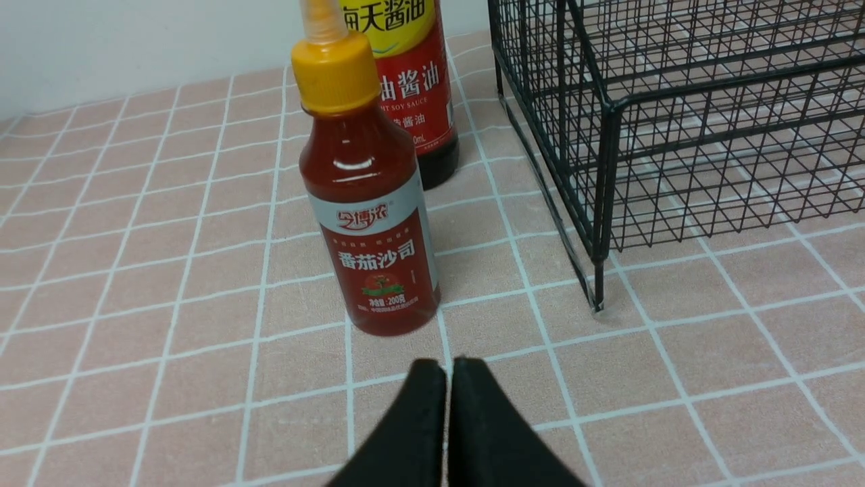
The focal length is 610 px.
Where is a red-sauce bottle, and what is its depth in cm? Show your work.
Position in the image: (359, 159)
Edge pixels: (302, 177), (415, 153)
Size in the image = √((415 − 302)² + (177 − 153)²) = 116 px
True size ≈ 4.8 cm
Distance = focal length × true size ÷ size in the image = 610 × 4.8 ÷ 116 = 25.2 cm
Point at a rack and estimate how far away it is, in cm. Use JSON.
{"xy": [638, 80], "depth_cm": 45.9}
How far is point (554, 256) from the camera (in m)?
0.335
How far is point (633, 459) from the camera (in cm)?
24.3
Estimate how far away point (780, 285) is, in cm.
30.1
